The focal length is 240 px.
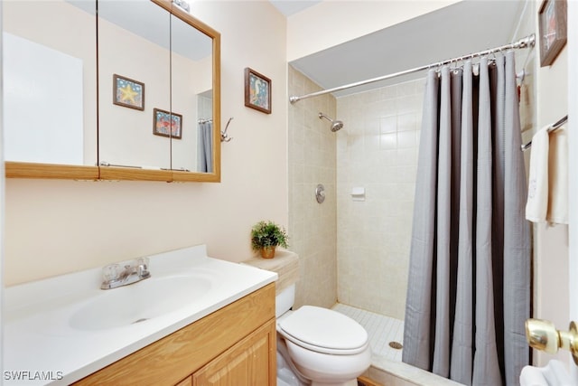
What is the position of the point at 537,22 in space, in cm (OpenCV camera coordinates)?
(104, -72, 102)

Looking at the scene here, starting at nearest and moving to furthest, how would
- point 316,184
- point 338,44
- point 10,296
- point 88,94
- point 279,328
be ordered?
1. point 10,296
2. point 88,94
3. point 279,328
4. point 338,44
5. point 316,184

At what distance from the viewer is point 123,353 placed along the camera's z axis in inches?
22.0

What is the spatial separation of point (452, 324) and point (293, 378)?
3.15 feet

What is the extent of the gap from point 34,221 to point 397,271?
2411 millimetres

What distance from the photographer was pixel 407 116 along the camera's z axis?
2.18 metres

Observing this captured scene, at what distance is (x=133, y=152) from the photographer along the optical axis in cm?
98

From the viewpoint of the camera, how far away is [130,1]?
98 centimetres

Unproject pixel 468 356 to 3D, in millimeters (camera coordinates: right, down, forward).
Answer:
(962, 877, 1310)

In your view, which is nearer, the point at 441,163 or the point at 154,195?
the point at 154,195

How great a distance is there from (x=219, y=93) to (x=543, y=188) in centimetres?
135

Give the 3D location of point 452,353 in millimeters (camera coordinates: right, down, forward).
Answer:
(912, 894, 1357)

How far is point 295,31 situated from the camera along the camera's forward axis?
1.83 metres

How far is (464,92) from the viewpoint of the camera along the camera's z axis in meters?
1.38

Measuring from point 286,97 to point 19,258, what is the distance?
1663mm

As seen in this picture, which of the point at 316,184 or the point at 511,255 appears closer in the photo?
the point at 511,255

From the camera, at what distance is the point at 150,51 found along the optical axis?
1.04 m

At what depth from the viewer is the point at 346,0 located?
5.26 ft

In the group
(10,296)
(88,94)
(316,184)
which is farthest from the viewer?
(316,184)

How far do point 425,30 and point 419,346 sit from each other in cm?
191

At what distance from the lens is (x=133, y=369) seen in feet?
1.91

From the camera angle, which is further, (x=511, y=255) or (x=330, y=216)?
(x=330, y=216)

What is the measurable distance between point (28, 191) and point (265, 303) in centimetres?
87
